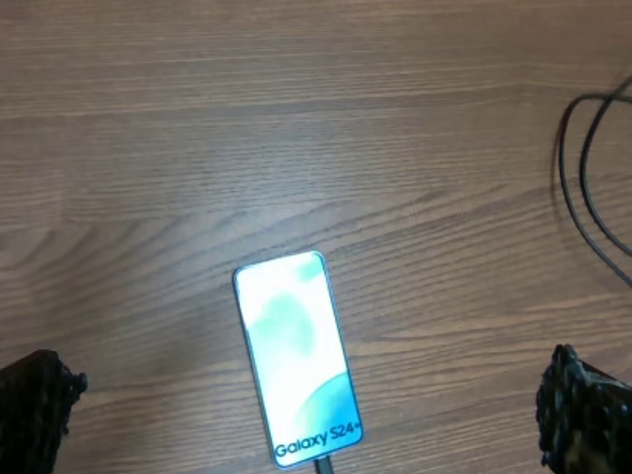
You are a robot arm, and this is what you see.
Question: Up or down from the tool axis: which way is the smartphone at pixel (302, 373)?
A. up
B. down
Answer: B

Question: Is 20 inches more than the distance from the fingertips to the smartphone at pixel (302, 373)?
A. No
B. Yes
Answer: B

